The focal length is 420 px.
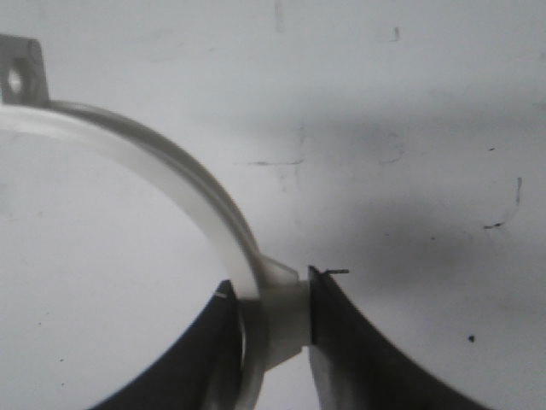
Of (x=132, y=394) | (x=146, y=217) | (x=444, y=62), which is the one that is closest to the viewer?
(x=132, y=394)

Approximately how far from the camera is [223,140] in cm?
26.1

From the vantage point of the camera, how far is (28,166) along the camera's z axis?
0.271 meters

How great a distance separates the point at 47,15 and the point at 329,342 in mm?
266

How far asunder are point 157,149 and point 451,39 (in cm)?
21.1

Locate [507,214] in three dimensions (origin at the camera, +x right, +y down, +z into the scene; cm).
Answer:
(14.2, 1.2, 25.5)

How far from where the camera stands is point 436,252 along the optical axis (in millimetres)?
261

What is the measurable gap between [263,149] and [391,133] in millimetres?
78

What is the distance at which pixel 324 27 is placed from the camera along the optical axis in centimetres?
24.8

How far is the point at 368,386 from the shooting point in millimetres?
67

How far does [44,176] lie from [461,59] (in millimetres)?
265

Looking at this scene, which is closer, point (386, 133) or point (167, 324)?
point (386, 133)

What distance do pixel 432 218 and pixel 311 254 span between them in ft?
0.254

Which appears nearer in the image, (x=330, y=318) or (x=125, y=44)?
(x=330, y=318)

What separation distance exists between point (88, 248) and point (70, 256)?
13mm

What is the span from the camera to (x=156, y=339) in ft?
0.922

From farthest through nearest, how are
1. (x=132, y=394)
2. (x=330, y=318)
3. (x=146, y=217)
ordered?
(x=146, y=217) > (x=330, y=318) > (x=132, y=394)

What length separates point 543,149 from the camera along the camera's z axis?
24.9 cm

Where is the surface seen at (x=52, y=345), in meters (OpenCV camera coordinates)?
(-0.147, 0.102, 0.286)

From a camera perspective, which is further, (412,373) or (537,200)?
(537,200)

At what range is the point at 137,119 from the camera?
0.263 m

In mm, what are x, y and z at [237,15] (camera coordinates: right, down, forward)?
(-19, -106, 251)

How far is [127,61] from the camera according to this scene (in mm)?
259
